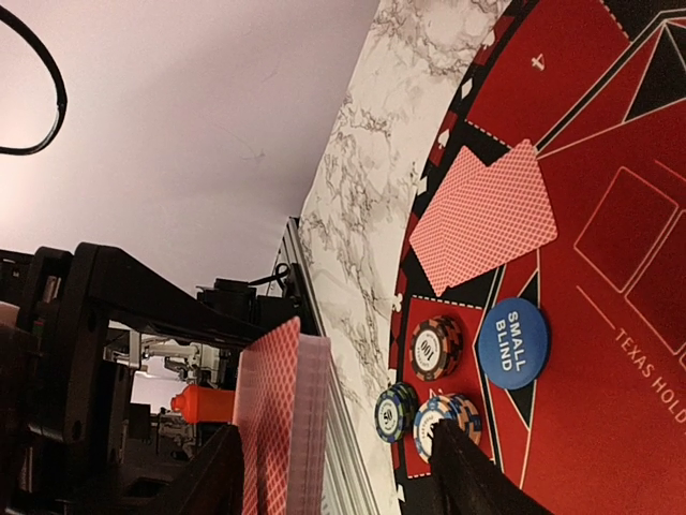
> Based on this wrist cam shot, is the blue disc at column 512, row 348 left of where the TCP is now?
no
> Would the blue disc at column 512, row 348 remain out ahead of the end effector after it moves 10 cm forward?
no
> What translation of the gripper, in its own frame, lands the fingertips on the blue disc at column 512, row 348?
9.2 cm right, then 3.2 cm down, then 7.2 cm forward
